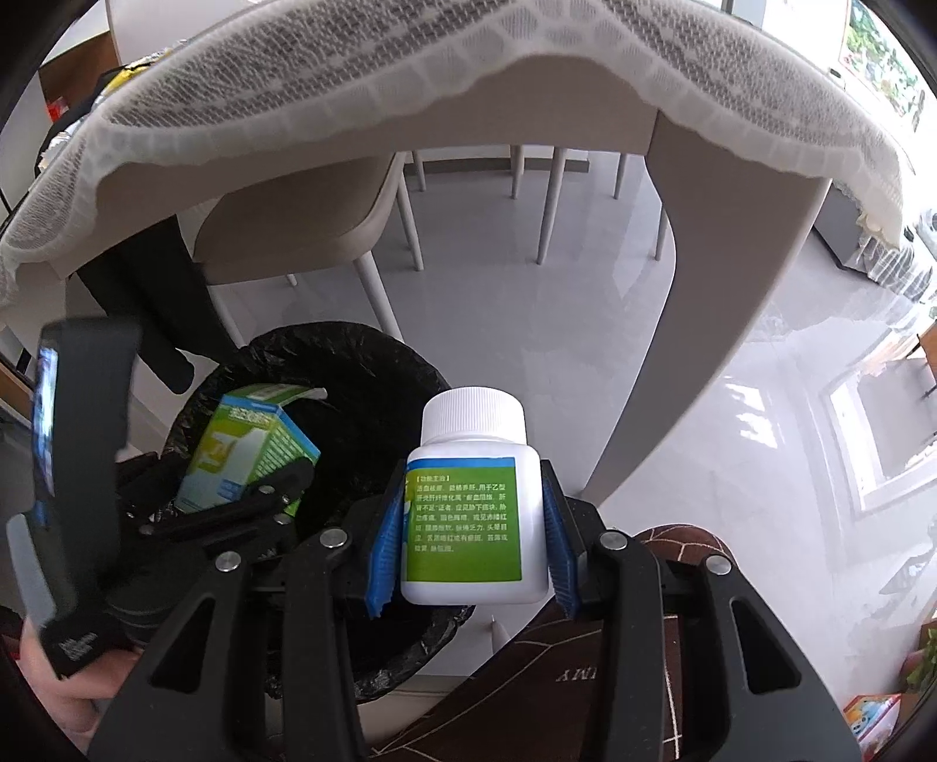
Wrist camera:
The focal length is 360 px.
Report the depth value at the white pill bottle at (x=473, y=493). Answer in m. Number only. 0.095
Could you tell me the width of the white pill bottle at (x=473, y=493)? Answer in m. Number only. 0.038
